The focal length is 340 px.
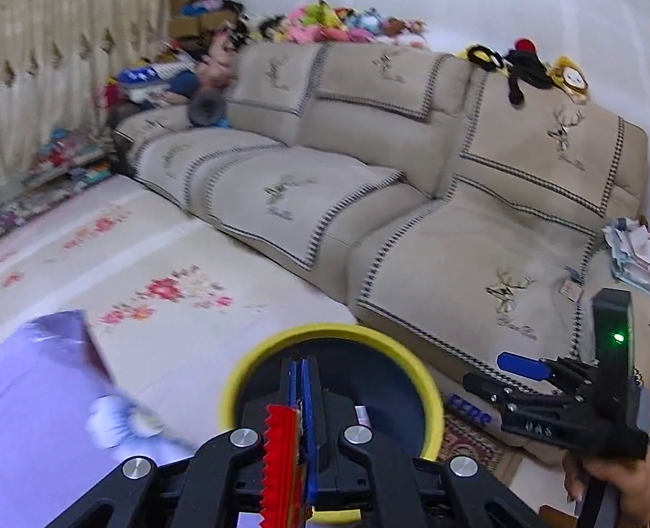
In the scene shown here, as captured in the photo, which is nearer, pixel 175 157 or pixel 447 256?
pixel 447 256

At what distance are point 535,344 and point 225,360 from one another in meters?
0.812

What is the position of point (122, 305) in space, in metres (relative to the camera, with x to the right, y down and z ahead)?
(-0.703, 0.138, 1.028)

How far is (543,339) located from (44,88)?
2928 mm

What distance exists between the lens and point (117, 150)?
1881 mm

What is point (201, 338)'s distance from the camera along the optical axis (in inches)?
37.38

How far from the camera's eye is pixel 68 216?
5.004ft

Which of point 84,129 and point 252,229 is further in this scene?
point 84,129

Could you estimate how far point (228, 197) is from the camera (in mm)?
1217

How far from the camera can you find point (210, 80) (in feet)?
6.019

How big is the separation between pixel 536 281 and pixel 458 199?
1.563ft

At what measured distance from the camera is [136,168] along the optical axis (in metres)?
1.682

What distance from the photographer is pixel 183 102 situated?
1.769 m

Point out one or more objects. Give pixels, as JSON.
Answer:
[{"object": "red wrapper", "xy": [282, 510]}]

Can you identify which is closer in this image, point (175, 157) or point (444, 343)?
point (444, 343)

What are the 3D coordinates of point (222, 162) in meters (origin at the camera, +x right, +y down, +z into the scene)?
(-0.421, -0.433, 1.333)

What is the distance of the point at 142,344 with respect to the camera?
906 mm

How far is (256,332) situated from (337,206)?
45.0 cm
